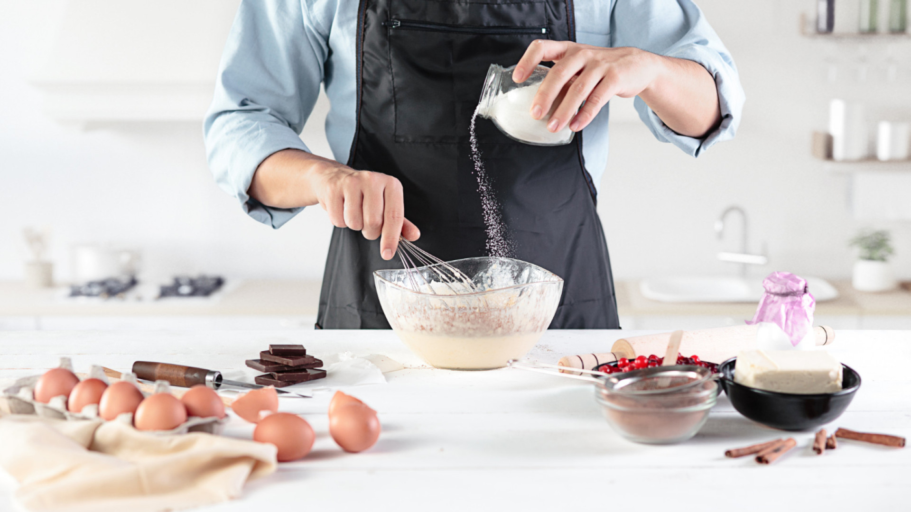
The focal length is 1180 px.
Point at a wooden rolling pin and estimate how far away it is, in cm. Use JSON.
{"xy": [690, 344], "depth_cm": 140.7}
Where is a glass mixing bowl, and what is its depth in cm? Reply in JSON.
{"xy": [470, 314], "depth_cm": 138.4}
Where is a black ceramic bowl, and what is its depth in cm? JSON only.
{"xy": [789, 401], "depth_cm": 115.3}
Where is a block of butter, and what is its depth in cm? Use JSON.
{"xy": [789, 371], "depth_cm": 116.5}
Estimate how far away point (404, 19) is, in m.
1.756
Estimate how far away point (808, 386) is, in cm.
116.8
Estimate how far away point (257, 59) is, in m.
1.768
